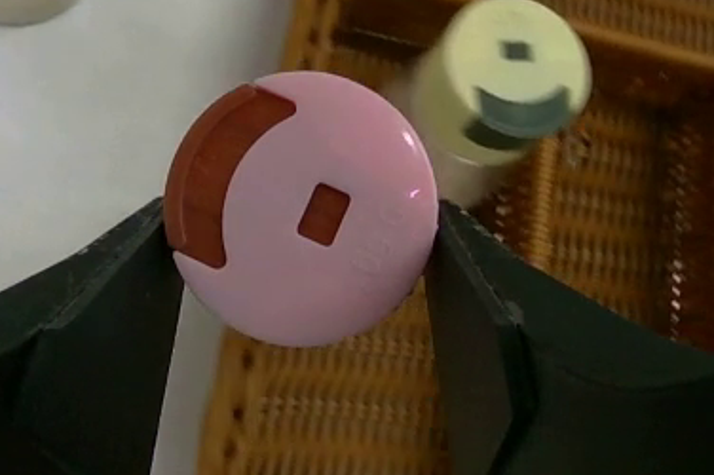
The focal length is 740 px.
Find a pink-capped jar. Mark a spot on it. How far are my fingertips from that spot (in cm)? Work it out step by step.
Where the fingertips would meet: pixel (304, 216), depth ~ 14.9 cm
Pink-capped jar: pixel (300, 204), depth ~ 12.6 cm
Forward = object depth - fingertip depth = 12.6 - 14.9 = -2.3 cm
Right of the fingertips ~ 0.0 cm
Down from the fingertips ~ -0.5 cm
Distance = sqrt(forward**2 + right**2 + down**2) = sqrt((-2.3)**2 + 0.0**2 + (-0.5)**2) = 2.4 cm
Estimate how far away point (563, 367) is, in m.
0.065
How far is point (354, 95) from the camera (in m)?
0.129
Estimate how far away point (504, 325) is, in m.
0.084
